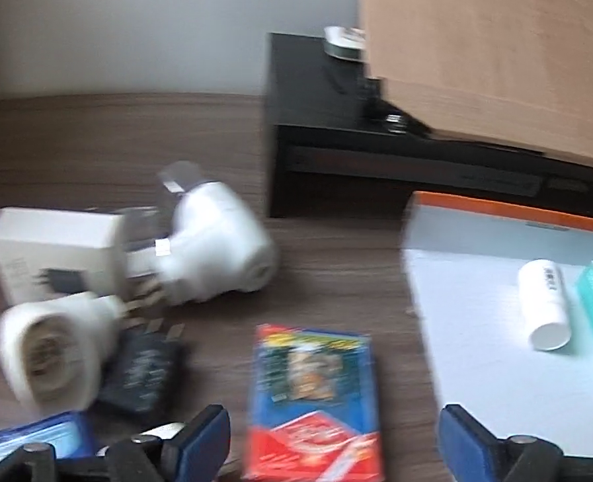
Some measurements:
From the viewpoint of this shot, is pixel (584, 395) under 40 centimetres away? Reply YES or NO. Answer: YES
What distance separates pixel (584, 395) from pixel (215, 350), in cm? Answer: I get 22.7 centimetres.
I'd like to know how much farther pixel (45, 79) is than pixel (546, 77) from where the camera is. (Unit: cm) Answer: Roughly 12.8 centimetres farther from the camera.
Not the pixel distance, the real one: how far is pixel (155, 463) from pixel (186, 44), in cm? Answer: It's about 45.6 centimetres.
